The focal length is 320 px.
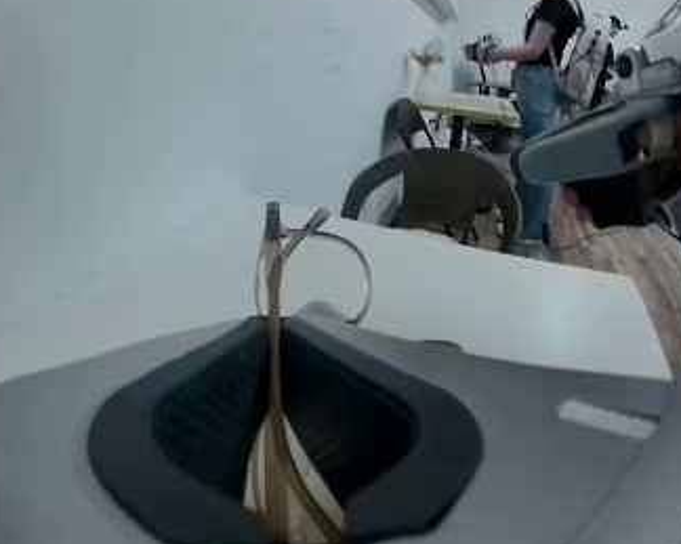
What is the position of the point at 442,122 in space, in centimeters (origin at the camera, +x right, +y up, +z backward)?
(88.7, 116.8, -241.9)

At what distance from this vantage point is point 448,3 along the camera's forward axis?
2042mm

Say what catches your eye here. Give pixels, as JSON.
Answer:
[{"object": "glasses", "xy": [276, 324]}]

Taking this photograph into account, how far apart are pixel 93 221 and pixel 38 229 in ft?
0.220

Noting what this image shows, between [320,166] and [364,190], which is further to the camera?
[364,190]

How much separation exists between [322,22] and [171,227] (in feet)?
2.043

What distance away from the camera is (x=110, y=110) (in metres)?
0.265

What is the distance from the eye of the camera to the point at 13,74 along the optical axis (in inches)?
6.08

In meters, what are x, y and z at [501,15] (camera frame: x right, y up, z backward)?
(2.290, 3.049, -3.108)

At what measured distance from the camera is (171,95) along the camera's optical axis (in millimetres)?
332

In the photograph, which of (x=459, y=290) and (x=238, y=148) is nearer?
(x=459, y=290)

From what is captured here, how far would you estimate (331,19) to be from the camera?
65.0cm

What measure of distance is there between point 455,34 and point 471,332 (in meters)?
4.606

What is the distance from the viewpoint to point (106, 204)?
310mm

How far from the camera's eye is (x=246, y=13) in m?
0.391

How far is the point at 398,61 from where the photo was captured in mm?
1332

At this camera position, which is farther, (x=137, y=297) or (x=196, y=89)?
(x=196, y=89)

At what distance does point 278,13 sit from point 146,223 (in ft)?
1.538
